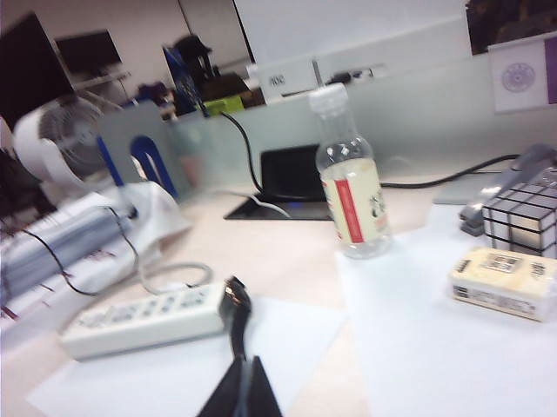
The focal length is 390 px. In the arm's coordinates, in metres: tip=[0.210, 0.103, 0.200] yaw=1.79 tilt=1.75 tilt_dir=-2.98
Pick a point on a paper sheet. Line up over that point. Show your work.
Paper sheet: pixel (157, 382)
Where the gripper would land: below the image
Gap right in the image ≈ -0.179 m
Gap up in the image ≈ 0.224 m
Image right, in the arm's axes = (cos(yaw), sin(yaw)) = (cos(1.79), sin(1.79)) = (-0.217, 0.976)
Image up, in the arm's axes = (-sin(yaw), cos(yaw)) = (-0.976, -0.217)
Move = gap right · image right + gap up · image up = -0.179 · (-0.217, 0.976) + 0.224 · (-0.976, -0.217) = (-0.180, -0.223) m
New position = tip + move = (0.210, 0.103) + (-0.180, -0.223) = (0.030, -0.120) m
Length of the move = √((-0.180)² + (-0.223)²) = 0.287 m
Lined up before moving (within 0.02 m)? 0.287 ≥ 0.02, so no
